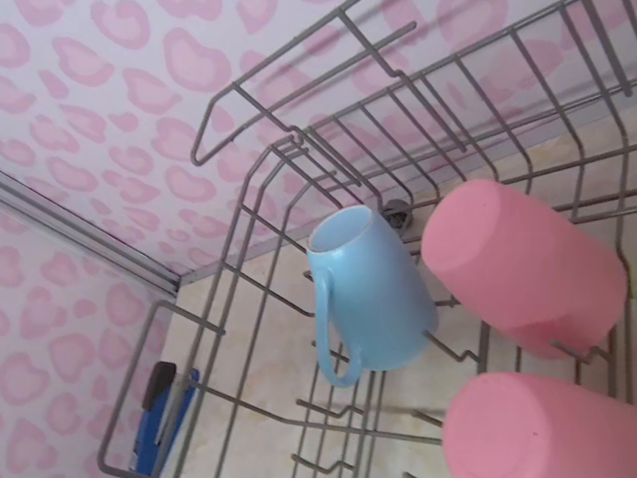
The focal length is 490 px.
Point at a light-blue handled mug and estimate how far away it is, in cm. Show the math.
Location: (370, 290)
Endpoints: (331, 215), (390, 369)
Size in the image = sqrt((390 - 331)^2 + (369 - 215)^2) = 165 px
Actual size: about 12.1 cm
Distance = focal length * actual size / size in the image = 490 * 12.1 / 165 = 35.9 cm
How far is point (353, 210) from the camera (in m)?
0.38
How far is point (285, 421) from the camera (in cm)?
51.1
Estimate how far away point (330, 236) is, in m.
0.38
